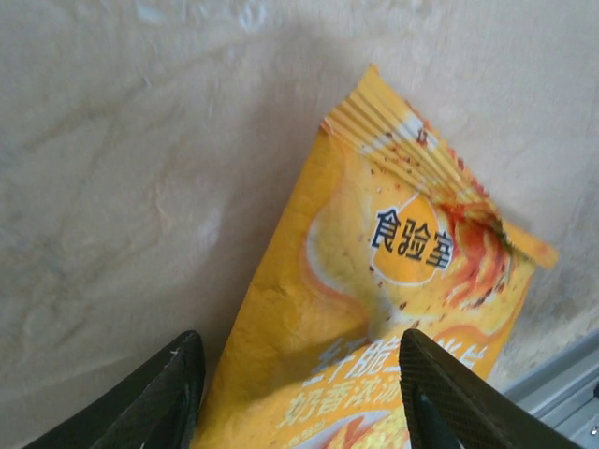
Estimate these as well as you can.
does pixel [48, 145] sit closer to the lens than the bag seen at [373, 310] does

yes

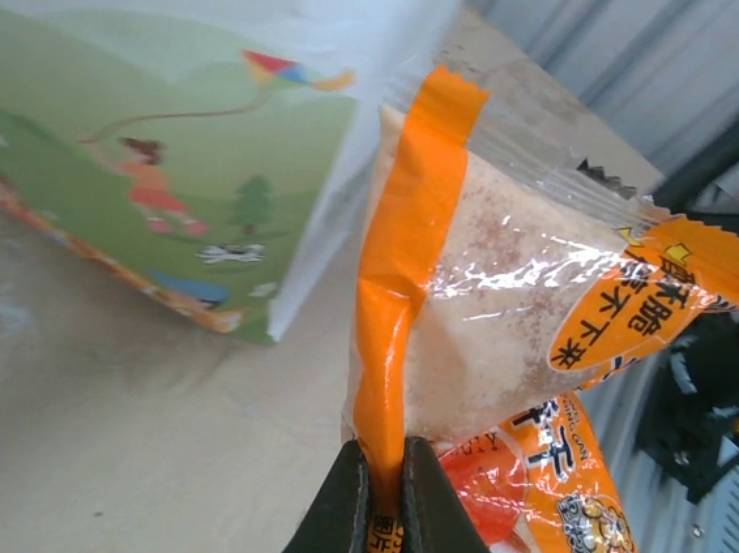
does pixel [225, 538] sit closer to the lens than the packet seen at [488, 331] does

no

